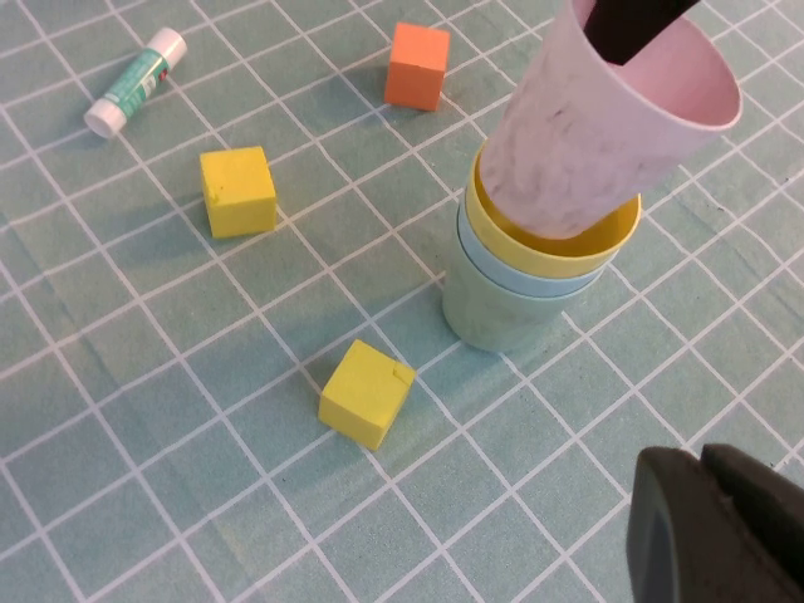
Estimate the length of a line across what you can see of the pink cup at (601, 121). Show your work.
Physical span: about 6.5 cm
Edge pixels: (543, 45), (651, 186)
Apparent span = sqrt((651 - 543)^2 + (186 - 45)^2) = 178 px
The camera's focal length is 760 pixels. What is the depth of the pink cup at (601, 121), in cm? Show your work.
Depth = focal length * physical span / apparent span = 760 * 6.5 / 178 = 27.8 cm
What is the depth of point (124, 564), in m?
0.35
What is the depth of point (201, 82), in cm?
49.3
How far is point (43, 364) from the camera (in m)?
0.39
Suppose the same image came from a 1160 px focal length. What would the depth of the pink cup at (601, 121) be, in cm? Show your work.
Depth = focal length * physical span / apparent span = 1160 * 6.5 / 178 = 42.4 cm
